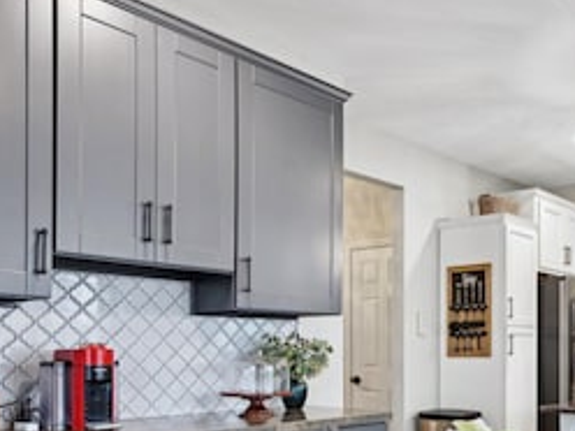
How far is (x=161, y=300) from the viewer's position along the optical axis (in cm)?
331

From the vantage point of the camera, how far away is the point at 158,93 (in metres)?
3.01

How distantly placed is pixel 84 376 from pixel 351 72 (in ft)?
6.91

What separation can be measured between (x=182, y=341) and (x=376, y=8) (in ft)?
5.40

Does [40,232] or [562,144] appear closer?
[40,232]

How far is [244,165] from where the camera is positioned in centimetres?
325

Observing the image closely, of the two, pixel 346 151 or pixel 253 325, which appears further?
pixel 346 151

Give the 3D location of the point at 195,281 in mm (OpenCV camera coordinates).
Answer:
(-374, 293, 3392)

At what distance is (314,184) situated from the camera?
3.53m

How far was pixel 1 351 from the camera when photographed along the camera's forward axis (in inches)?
110

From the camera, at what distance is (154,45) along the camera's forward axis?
3.01 m

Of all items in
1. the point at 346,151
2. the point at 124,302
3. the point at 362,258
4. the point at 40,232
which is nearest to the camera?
the point at 40,232

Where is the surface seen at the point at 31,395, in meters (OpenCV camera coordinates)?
(-0.86, 0.64, 2.82)

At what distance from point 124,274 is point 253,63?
1.02 metres

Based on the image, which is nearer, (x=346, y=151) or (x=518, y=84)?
(x=518, y=84)

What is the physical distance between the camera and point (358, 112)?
183 inches

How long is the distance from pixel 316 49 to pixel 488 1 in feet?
3.16

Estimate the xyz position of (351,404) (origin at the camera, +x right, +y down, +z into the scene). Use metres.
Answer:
(0.45, 1.35, 5.31)

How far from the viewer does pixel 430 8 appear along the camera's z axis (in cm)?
324

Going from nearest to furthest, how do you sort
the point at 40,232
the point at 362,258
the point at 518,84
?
the point at 40,232 → the point at 518,84 → the point at 362,258

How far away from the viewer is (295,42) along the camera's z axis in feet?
12.3

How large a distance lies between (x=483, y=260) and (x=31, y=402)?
3.04 m

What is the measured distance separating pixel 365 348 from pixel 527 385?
3.97 feet
